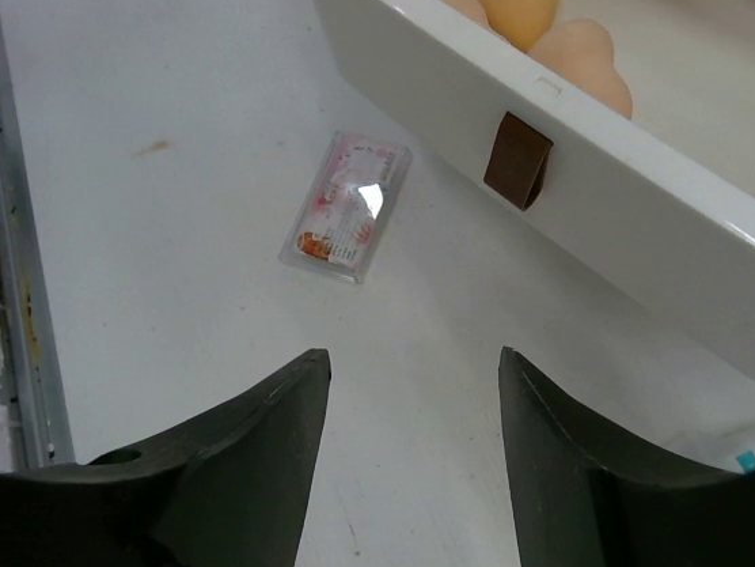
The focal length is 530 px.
After a vertical flip (top swapped with bottom), which half of the image would the brown tab handle be in, right or left?

Right

Splitting the image down the middle, would the left piece hold more or less of the brown tab handle than the right piece?

Less

